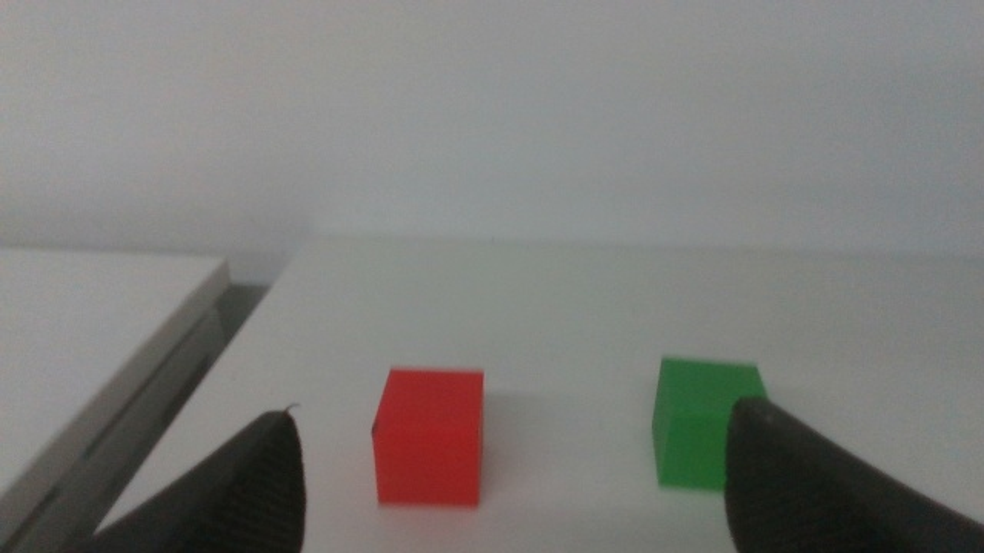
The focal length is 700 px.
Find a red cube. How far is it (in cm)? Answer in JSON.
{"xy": [428, 438], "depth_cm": 34.6}
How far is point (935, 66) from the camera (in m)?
0.580
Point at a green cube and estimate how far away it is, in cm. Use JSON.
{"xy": [706, 423], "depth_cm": 36.5}
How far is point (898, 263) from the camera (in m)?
0.646
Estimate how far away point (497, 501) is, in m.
0.372
